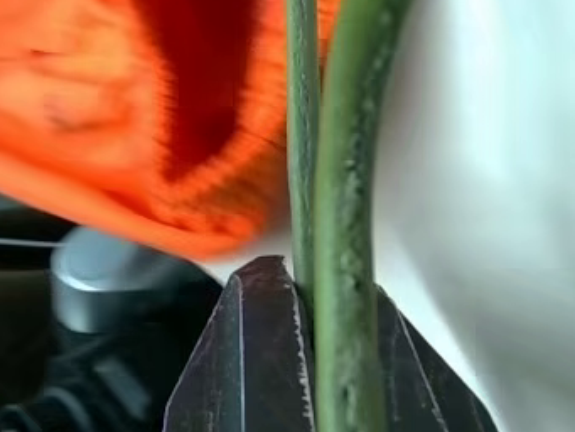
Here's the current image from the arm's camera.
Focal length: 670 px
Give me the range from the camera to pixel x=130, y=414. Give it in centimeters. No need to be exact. Pixel x=130, y=414 sits about 33 centimeters away.
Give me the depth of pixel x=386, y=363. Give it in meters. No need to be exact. It's roughly 0.07 meters from the lens.
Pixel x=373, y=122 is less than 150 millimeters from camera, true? Yes.
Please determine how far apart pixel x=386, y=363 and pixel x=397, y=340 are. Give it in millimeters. The distance is about 4 millimeters.
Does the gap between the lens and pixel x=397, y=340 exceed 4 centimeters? Yes.
